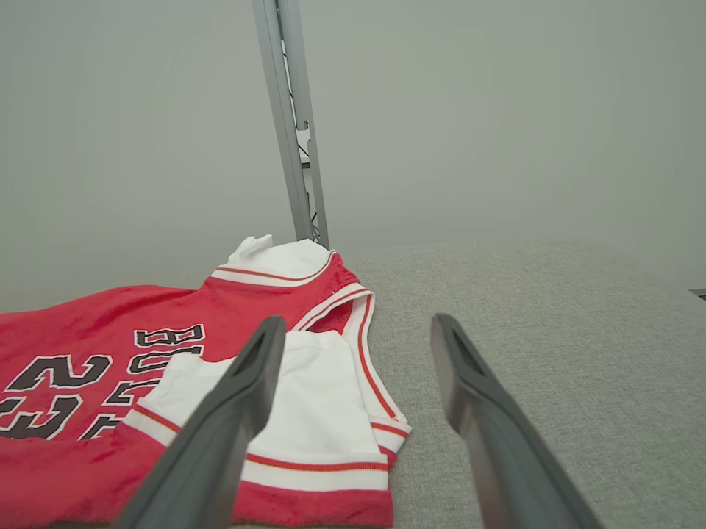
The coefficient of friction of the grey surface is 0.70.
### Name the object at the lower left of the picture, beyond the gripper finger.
A red and white sports jersey

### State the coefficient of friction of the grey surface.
0.70

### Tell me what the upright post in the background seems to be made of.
Grey metal, possibly aluminium

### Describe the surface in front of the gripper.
It is a flat surface covered in grey, woven-looking fabric.

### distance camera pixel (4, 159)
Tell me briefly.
69.6 centimeters from the camera.

